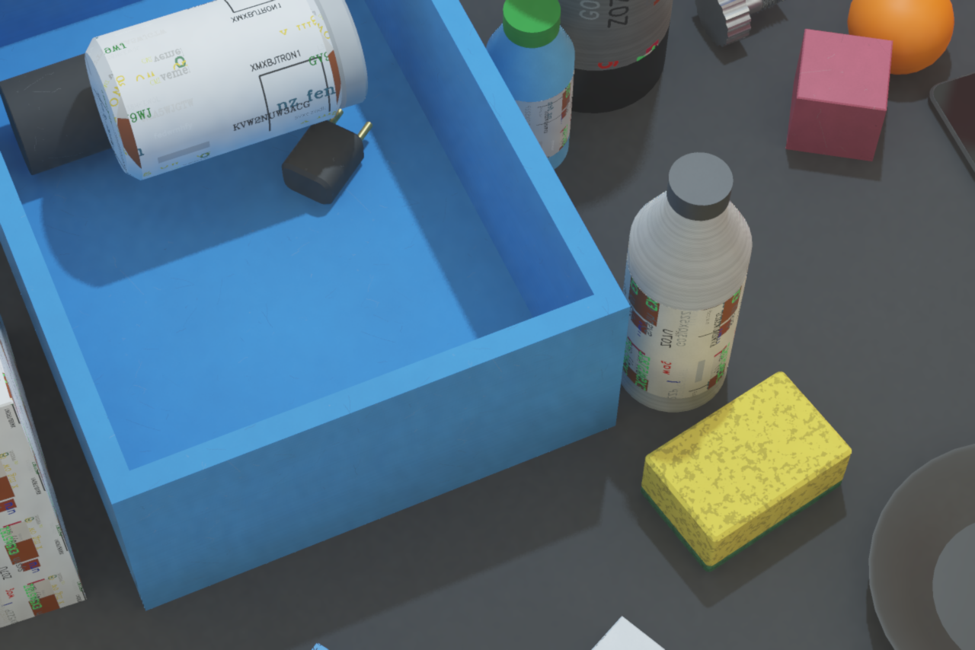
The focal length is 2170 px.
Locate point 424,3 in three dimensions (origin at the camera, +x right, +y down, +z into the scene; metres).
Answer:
(-0.033, -0.170, 1.144)

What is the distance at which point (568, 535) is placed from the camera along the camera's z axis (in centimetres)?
110.2

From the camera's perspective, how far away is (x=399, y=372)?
1.013m

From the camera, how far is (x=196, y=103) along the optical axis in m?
1.115

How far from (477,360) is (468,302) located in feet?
0.513

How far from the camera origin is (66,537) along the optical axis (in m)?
1.071

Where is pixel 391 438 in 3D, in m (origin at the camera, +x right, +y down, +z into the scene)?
(-0.046, 0.054, 1.039)

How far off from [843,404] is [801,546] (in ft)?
0.285

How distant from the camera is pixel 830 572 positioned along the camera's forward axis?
1093 millimetres

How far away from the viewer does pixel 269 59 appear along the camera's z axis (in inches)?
44.20

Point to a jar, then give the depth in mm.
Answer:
[222,78], 1117 mm

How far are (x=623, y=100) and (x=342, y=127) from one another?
16.3 centimetres

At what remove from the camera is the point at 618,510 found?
1110mm

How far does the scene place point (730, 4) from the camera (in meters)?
1.235

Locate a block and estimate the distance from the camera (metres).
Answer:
[839,94], 1.186 metres

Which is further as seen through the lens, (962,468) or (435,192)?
(435,192)

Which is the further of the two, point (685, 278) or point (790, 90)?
point (790, 90)

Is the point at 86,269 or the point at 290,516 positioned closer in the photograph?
the point at 290,516

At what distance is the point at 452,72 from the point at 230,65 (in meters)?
0.117
